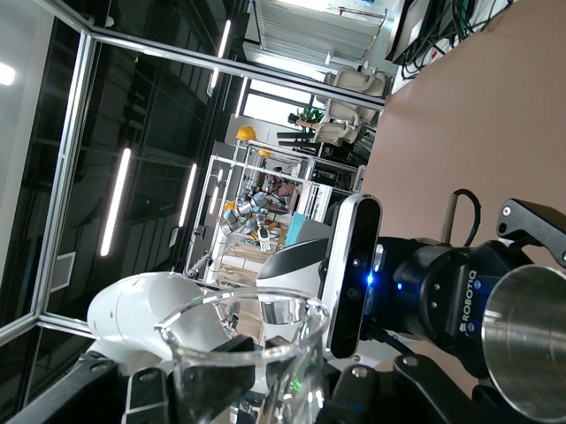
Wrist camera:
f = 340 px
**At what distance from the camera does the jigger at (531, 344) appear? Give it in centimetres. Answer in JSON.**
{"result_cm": 13.3}

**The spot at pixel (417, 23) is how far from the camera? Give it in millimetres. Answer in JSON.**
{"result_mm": 979}

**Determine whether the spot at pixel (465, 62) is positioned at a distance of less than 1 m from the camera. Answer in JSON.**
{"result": true}

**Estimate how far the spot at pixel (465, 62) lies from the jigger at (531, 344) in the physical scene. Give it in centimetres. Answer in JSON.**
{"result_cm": 72.8}

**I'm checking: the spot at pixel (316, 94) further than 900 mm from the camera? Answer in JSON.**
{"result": true}

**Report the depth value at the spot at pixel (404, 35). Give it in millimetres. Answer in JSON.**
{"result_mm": 1090}

